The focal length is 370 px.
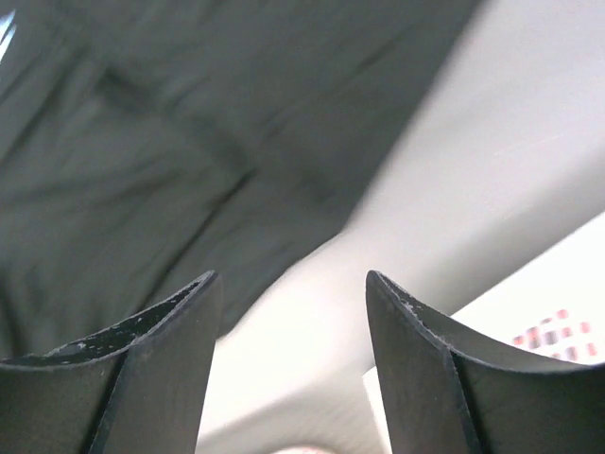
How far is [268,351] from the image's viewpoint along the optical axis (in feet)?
1.00

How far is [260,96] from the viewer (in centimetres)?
24.9

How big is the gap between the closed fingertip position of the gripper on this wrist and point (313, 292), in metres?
0.15

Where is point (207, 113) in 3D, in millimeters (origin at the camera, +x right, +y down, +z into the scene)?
(-64, -79, 251)

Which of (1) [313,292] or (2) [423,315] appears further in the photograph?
(1) [313,292]

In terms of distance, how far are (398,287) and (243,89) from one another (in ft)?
0.59

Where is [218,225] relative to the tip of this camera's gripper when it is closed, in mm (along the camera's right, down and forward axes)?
(-58, -24, 123)

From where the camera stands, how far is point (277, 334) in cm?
30.1

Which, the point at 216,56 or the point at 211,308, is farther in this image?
the point at 216,56

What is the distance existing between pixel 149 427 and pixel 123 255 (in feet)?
0.74

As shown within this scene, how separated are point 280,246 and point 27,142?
18.8cm

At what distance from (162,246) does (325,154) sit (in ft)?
0.45

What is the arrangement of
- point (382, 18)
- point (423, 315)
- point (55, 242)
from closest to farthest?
point (423, 315), point (382, 18), point (55, 242)

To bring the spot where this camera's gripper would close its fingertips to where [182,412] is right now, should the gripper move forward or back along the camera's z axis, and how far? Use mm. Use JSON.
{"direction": "back", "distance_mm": 51}

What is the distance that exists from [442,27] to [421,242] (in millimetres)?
150

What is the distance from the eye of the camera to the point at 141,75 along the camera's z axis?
24.2 centimetres

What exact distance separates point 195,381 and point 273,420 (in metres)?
0.25

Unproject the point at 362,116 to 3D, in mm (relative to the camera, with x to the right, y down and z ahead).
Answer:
(42, -79, 257)

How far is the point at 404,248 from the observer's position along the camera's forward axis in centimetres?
28.5

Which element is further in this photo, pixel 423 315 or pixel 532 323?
pixel 532 323

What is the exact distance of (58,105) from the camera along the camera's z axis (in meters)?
0.24

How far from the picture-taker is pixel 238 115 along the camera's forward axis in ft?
0.83

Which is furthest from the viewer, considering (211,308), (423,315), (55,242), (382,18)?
(55,242)

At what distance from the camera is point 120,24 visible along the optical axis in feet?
0.77

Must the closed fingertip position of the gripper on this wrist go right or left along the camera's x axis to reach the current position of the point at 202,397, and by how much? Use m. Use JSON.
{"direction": "left", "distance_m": 0.029}

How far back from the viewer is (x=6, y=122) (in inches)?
9.71

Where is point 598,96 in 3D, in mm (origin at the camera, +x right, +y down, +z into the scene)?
(211, -95, 260)
